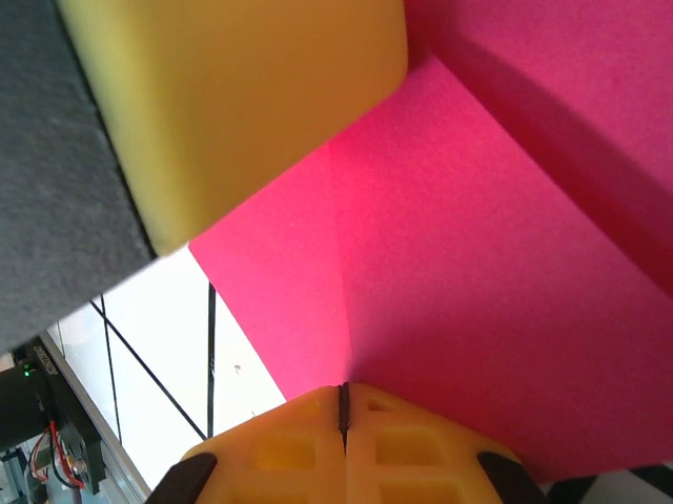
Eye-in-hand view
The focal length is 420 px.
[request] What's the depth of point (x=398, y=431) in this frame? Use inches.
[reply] 2.8
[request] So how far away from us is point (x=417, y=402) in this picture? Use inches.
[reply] 3.1
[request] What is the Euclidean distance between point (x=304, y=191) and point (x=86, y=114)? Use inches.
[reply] 2.2
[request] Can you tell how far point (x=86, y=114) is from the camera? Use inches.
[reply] 1.3
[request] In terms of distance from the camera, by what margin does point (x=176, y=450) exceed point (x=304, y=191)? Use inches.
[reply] 4.0
